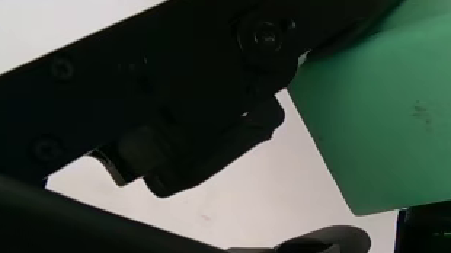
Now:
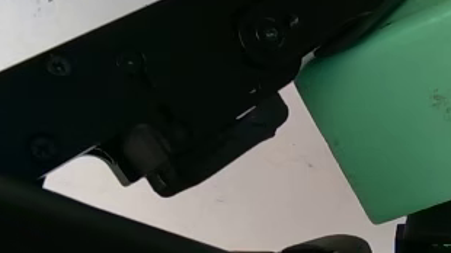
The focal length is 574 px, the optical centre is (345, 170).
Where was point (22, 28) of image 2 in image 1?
out of view
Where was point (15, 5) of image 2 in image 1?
out of view
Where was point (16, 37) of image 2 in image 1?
out of view
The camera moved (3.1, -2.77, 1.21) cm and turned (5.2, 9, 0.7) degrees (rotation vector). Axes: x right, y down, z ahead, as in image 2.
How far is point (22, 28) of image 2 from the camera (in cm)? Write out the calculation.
Same point in image 1: out of view, so can't triangulate
Estimated depth ≈ 29.1 cm
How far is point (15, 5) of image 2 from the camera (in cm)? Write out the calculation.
Same point in image 1: out of view, so can't triangulate
Estimated depth ≈ 28.4 cm
